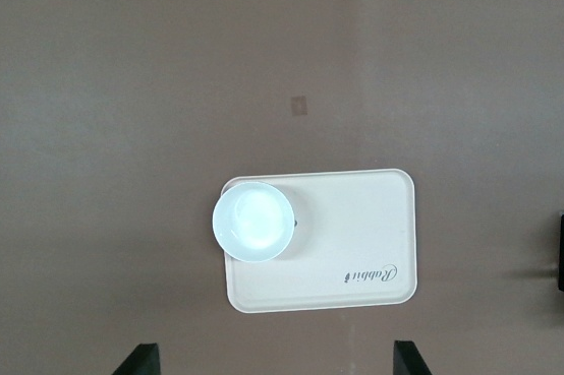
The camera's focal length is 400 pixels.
Width across the white bowl seen at column 254, row 222, please. (in inches) Number only.
4.7
How far does the white bowl seen at column 254, row 222 lie from the point of view of this shot? (in inches) Number only.
23.8
